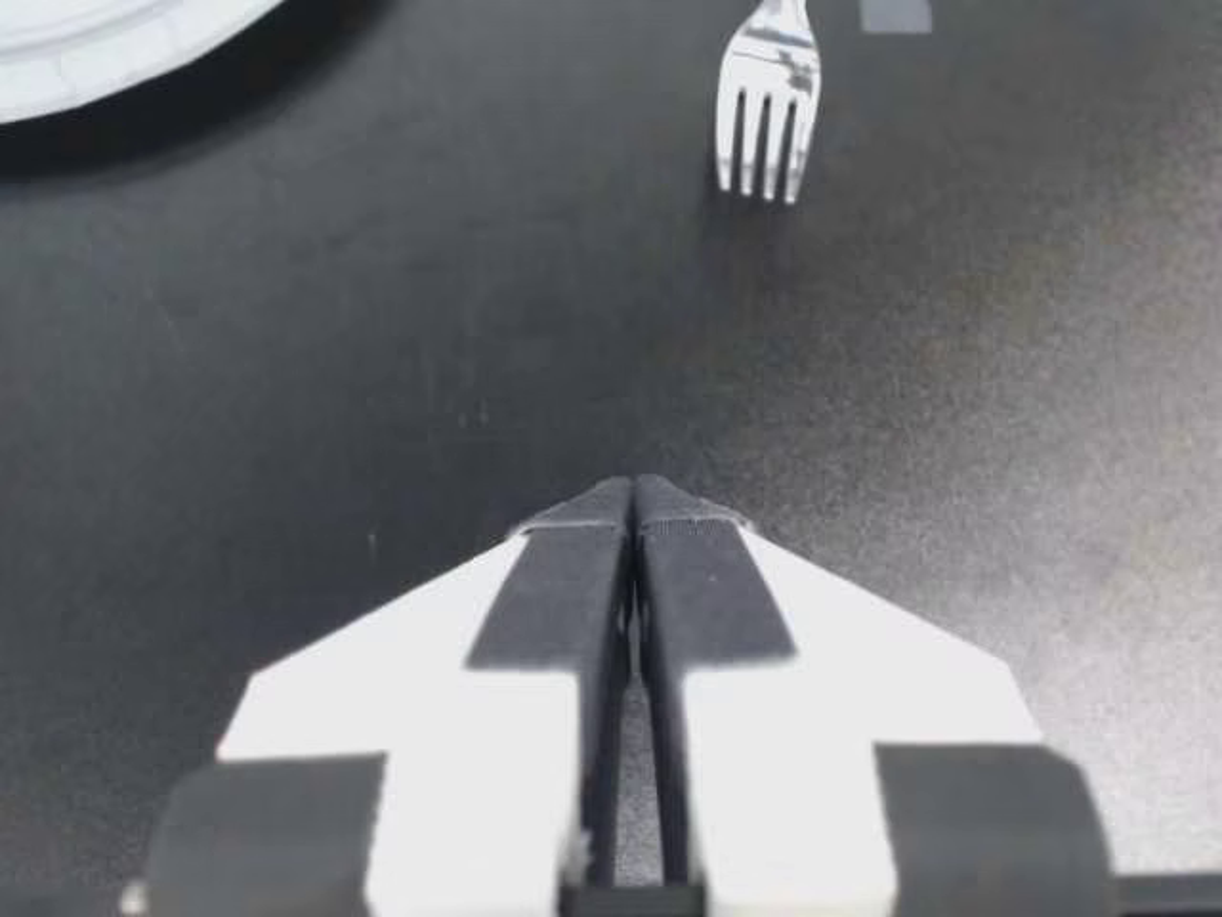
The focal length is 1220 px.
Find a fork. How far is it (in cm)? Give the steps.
Location: (770, 81)
Edges: (718, 93), (818, 104)
Apparent size = √((818 − 718)² + (104 − 93)²) = 101 px
Actual size ≈ 2.6 cm
Distance from the camera = focal length × actual size ÷ apparent size = 1220 × 2.6 ÷ 101 = 31.4 cm
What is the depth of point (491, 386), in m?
0.292
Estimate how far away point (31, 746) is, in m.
0.266
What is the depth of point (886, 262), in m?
0.308
